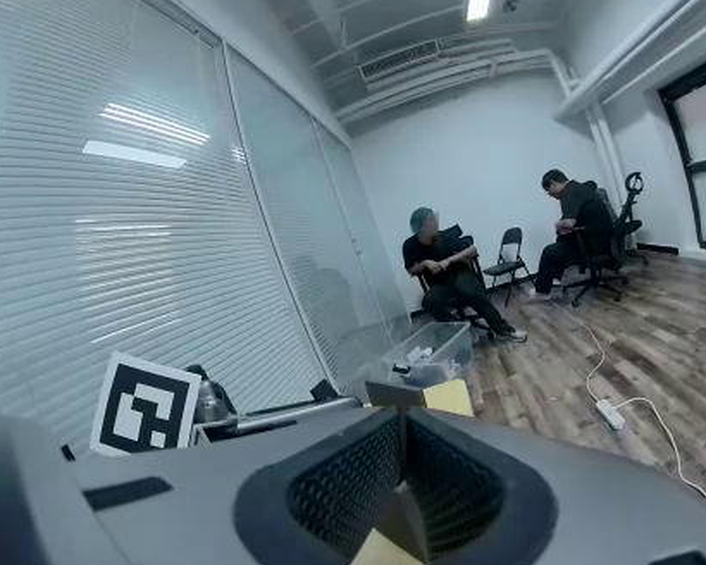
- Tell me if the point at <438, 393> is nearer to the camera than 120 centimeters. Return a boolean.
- True
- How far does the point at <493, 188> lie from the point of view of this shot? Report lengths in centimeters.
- Roughly 289.7 centimeters.
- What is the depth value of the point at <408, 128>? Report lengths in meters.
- Roughly 3.173 meters.
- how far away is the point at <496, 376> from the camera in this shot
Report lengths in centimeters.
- Roughly 147.7 centimeters.
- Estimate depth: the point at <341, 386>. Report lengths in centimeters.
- Roughly 128.2 centimeters.
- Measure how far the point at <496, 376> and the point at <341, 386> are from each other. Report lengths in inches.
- Roughly 39.8 inches.
